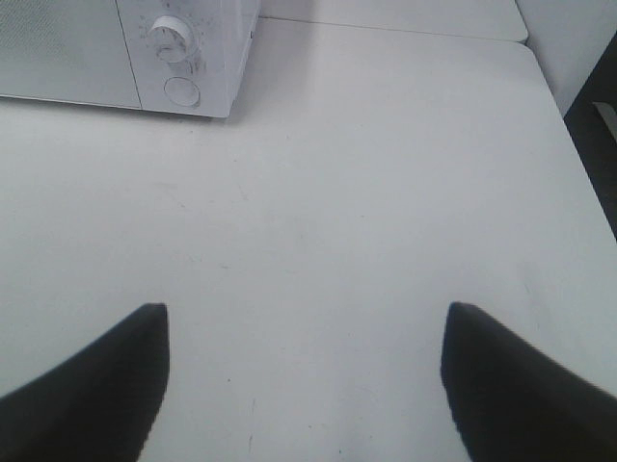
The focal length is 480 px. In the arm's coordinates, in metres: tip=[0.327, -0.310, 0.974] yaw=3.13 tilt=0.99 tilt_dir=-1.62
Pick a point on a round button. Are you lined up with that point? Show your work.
Round button: pixel (180, 90)
Spot straight below the gripper: below the picture
Offset right in the picture: about -0.110 m
Offset up in the picture: about 0.346 m
Picture right, in the arm's axes = (cos(yaw), sin(yaw)) = (cos(3.13), sin(3.13)) = (-1.000, 0.012)
Picture up, in the arm's axes = (-sin(yaw), cos(yaw)) = (-0.012, -1.000)
Move = offset right * picture right + offset up * picture up = -0.110 * (-1.000, 0.012) + 0.346 * (-0.012, -1.000) = (0.106, -0.347) m
New position = tip + move = (0.327, -0.310) + (0.106, -0.347) = (0.433, -0.657) m
Distance to move = sqrt(0.106^2 + (-0.347)^2) = 0.363 m
Lined up (within 0.02 m)? 0.363 >= 0.02, so no
